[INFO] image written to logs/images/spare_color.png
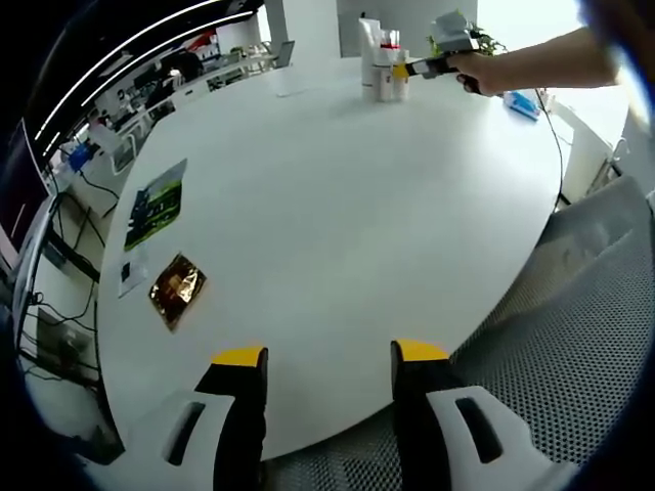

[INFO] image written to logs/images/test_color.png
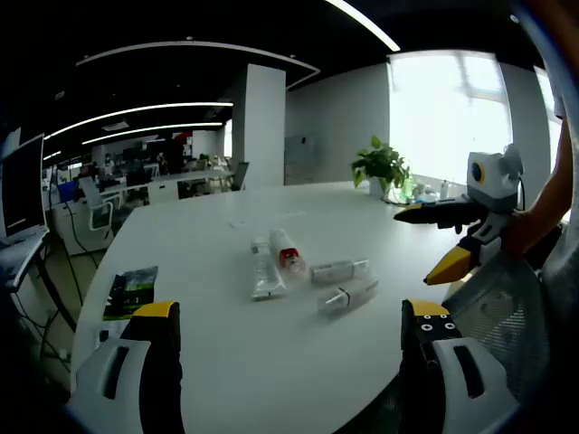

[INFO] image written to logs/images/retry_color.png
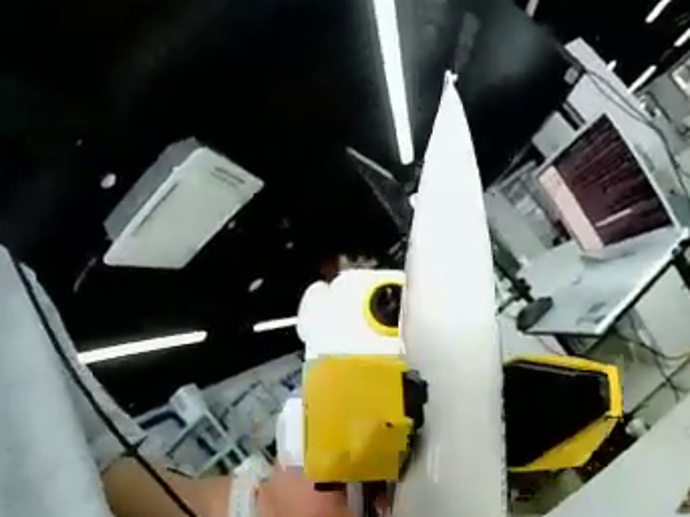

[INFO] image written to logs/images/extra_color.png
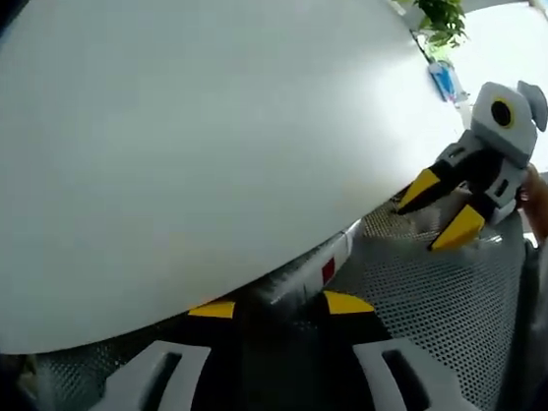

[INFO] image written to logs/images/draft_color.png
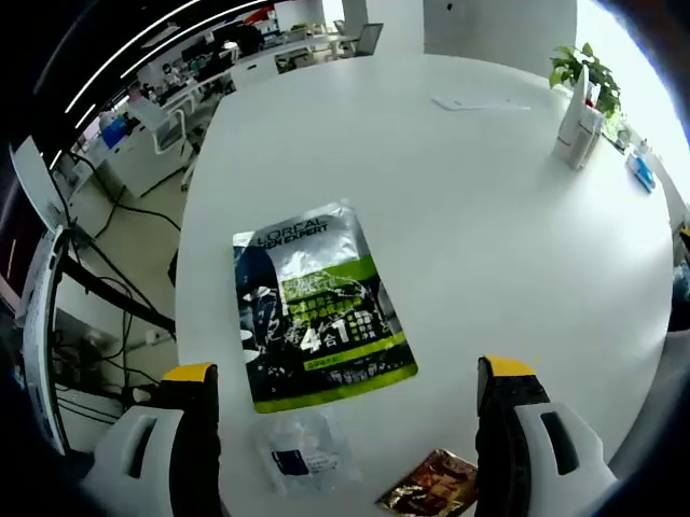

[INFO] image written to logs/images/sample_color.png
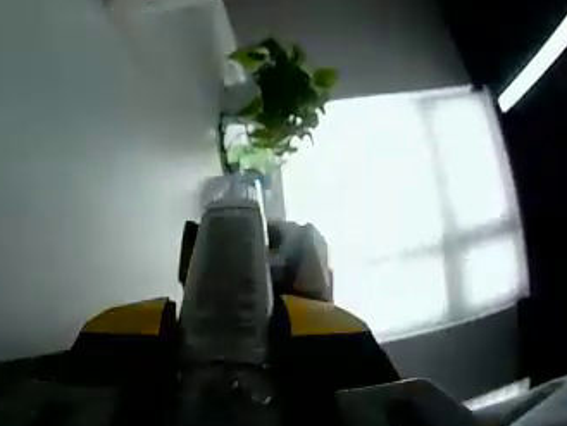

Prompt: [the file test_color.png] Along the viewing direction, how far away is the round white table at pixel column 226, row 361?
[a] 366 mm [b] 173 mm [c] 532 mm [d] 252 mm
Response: b

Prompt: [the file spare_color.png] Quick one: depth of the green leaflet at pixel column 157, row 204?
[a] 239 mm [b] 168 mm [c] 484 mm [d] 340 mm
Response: a

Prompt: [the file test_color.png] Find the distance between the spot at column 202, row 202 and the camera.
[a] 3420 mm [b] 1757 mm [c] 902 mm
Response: c

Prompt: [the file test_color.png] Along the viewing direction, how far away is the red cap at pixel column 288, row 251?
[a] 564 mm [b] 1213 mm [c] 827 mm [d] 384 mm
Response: d

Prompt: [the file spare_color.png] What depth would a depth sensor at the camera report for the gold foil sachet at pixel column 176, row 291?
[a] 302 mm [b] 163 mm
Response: b

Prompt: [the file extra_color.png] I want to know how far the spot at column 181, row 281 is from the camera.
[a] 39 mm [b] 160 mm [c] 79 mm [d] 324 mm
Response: c

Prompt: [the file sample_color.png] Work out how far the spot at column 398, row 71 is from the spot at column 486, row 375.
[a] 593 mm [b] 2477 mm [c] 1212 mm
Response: b

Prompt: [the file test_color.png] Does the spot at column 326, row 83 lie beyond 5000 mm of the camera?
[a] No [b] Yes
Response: a

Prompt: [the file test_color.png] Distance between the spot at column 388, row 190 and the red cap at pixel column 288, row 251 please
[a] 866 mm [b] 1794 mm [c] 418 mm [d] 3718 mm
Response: a

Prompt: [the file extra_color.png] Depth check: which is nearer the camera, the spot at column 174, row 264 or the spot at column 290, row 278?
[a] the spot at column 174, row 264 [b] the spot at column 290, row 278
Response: a

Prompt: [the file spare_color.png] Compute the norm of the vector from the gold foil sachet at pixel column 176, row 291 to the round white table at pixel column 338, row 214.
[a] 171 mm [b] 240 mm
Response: a

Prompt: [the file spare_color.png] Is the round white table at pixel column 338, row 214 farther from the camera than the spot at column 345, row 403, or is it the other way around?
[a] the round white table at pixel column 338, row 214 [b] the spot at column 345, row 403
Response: a

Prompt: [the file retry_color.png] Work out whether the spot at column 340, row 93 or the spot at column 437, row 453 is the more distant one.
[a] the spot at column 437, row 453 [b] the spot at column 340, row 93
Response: b

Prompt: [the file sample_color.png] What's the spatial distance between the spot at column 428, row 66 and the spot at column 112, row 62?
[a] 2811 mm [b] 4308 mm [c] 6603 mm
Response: a

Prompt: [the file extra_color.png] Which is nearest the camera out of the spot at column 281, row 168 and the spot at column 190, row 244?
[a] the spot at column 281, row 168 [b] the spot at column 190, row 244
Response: b

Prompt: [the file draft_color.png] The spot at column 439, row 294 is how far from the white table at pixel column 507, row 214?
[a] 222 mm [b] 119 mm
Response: b

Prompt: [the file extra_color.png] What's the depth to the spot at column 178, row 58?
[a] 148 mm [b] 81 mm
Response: b

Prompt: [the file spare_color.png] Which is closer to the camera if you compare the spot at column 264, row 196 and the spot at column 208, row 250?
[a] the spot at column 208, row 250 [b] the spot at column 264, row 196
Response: a

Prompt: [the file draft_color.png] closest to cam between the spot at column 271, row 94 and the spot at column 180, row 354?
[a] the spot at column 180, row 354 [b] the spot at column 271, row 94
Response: a

